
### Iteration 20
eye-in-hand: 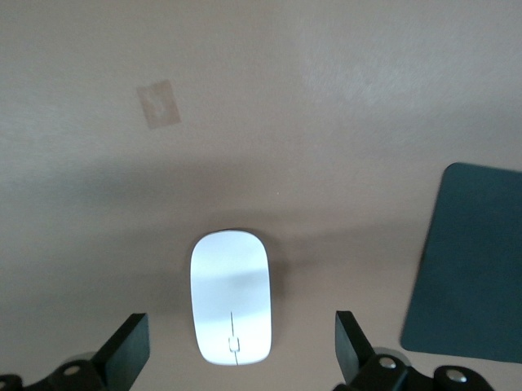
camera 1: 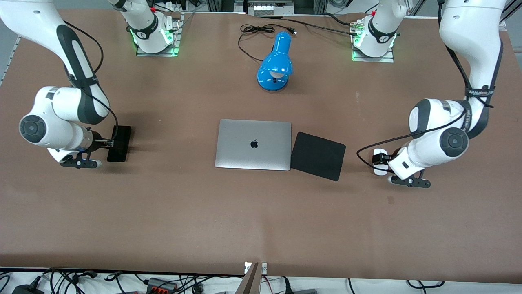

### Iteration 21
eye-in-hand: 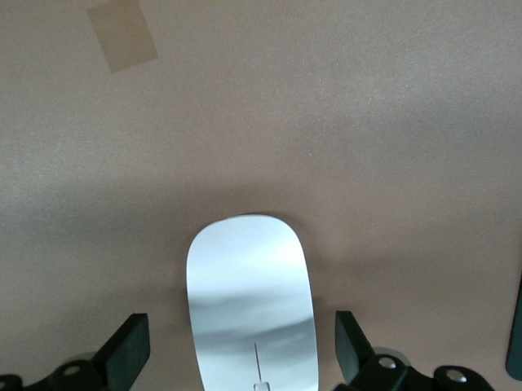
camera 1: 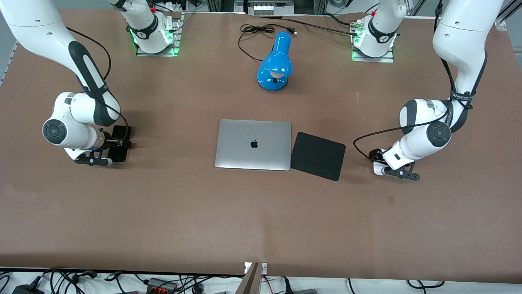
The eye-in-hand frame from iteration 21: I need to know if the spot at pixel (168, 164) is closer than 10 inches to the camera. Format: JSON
{"result": true}
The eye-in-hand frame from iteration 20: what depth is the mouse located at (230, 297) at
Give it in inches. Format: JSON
{"result_in": 9.1}

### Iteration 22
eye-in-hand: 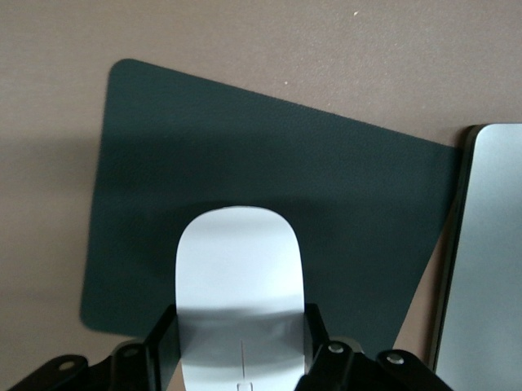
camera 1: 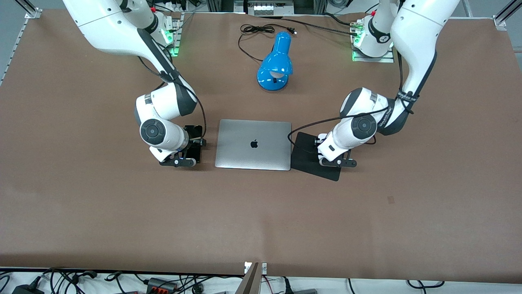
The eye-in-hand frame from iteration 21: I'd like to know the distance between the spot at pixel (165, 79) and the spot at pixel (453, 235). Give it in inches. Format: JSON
{"result_in": 6.6}
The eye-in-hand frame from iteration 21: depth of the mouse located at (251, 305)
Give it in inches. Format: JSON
{"result_in": 5.8}
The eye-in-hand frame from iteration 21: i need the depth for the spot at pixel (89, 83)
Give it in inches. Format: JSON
{"result_in": 5.8}
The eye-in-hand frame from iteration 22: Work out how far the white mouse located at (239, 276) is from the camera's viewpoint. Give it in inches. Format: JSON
{"result_in": 5.7}
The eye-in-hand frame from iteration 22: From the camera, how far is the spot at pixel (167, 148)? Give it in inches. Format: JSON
{"result_in": 6.7}
